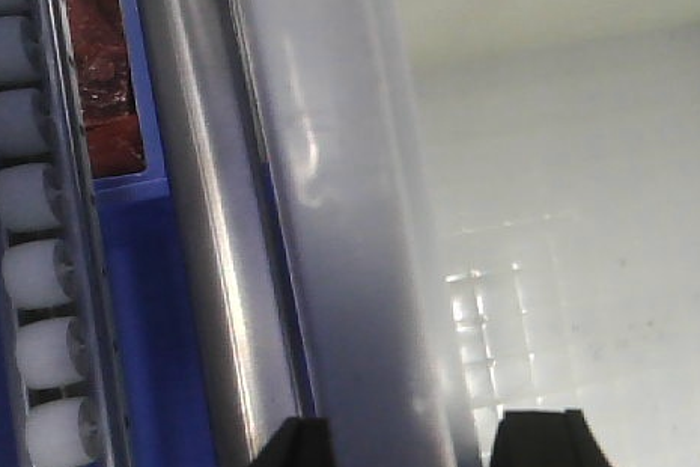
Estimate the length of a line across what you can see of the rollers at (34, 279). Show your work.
Actual span ≈ 3.7 cm
Endpoints: (3, 284), (87, 273)
Apparent span = √((87 − 3)² + (284 − 273)²) = 85 px
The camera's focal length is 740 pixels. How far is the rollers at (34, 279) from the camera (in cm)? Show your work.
Depth = focal length × actual span ÷ apparent span = 740 × 3.7 ÷ 85 = 32.2 cm
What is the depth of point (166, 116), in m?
0.30
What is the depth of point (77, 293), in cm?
31.6
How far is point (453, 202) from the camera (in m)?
0.32
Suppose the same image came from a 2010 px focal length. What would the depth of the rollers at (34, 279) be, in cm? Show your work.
Depth = focal length × actual span ÷ apparent span = 2010 × 3.7 ÷ 85 = 87.5 cm
